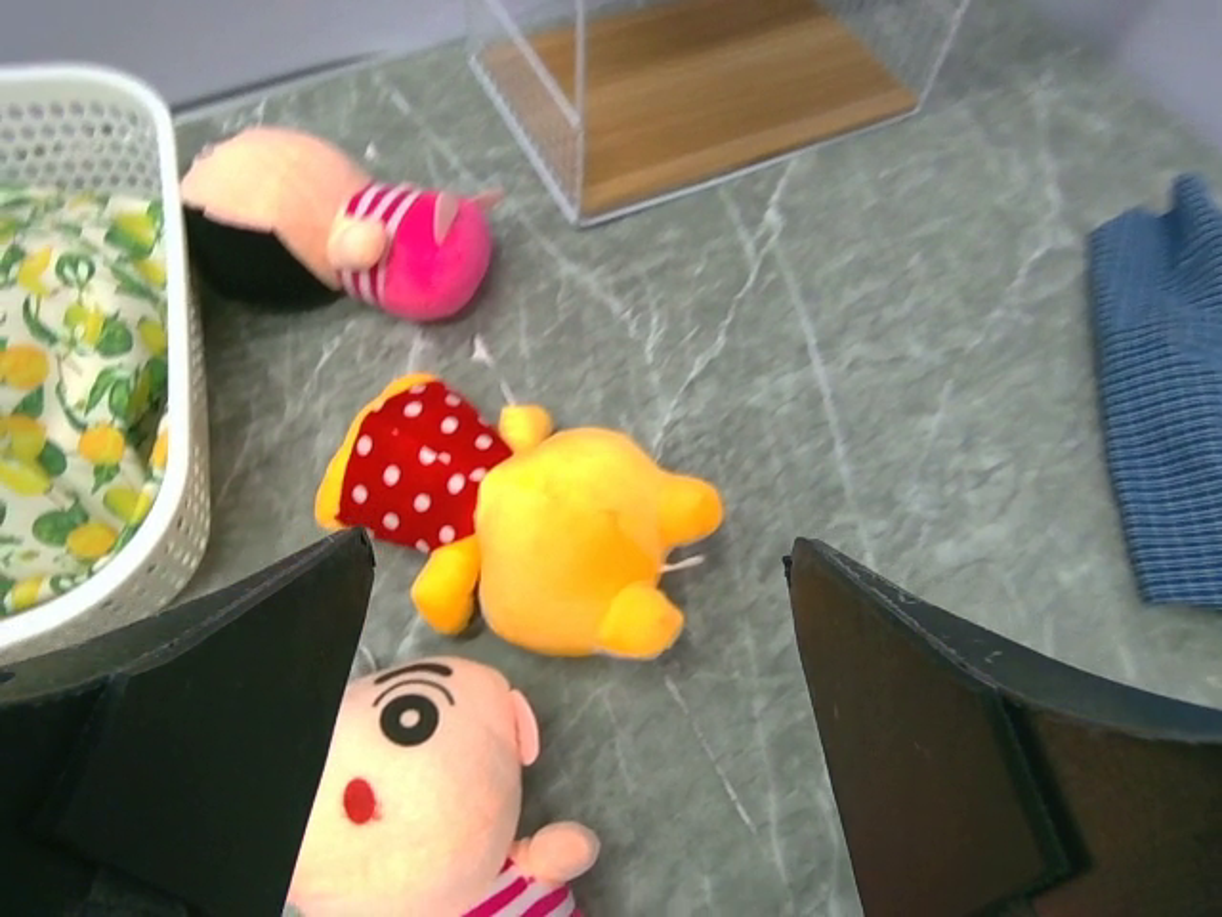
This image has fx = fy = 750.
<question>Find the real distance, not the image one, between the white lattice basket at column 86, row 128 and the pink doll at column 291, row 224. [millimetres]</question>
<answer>168 millimetres</answer>
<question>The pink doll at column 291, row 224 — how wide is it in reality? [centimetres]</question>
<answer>9 centimetres</answer>
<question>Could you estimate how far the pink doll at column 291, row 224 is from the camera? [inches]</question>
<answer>16 inches</answer>
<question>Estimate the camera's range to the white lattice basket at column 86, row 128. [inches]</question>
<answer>18 inches</answer>
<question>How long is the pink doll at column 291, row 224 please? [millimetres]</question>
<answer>164 millimetres</answer>
